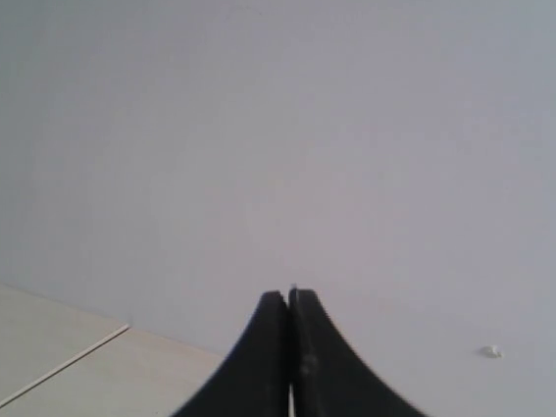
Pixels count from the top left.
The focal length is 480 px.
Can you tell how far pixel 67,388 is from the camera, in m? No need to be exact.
about 0.57 m

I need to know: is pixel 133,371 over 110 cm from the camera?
nope

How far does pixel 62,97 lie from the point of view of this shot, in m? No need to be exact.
about 0.73 m

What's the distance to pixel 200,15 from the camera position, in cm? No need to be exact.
about 65 cm

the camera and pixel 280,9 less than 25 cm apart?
nope

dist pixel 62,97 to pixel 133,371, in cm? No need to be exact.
about 41 cm

